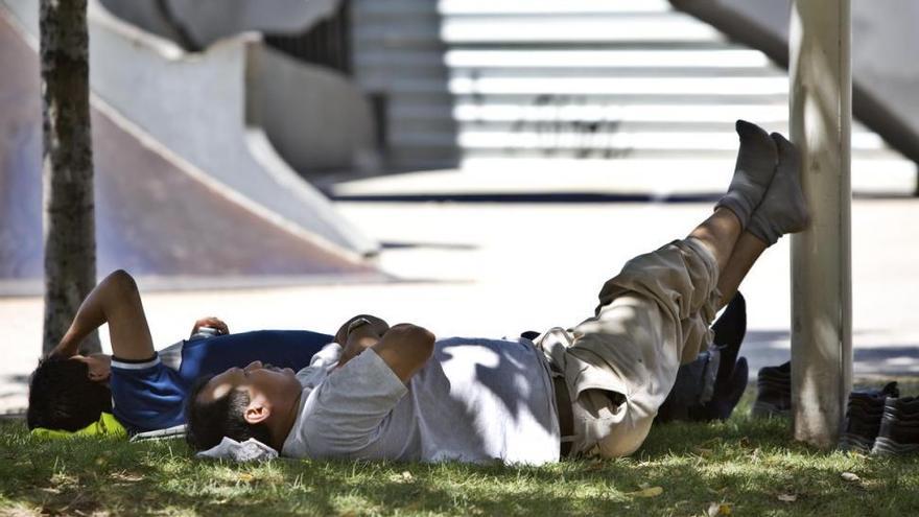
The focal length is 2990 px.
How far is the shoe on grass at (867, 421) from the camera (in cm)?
1029.7
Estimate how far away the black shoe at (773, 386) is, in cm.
1208.6
